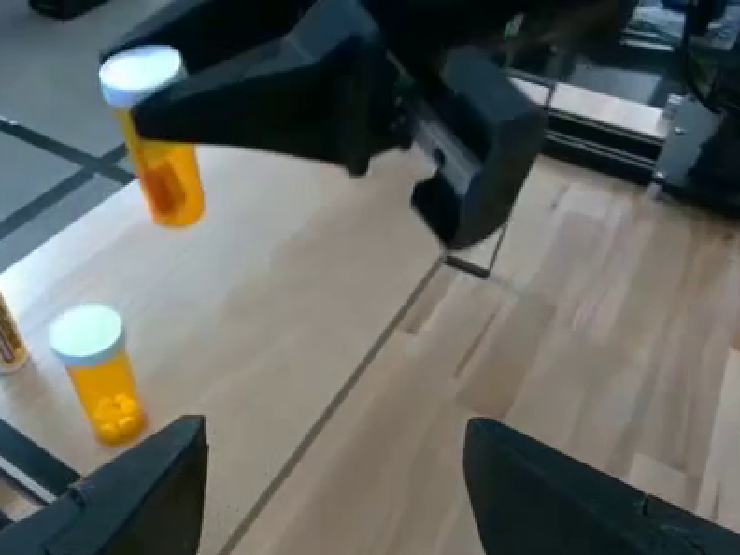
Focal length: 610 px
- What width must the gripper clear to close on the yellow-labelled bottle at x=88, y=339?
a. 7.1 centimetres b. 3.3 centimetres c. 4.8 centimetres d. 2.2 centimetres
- d
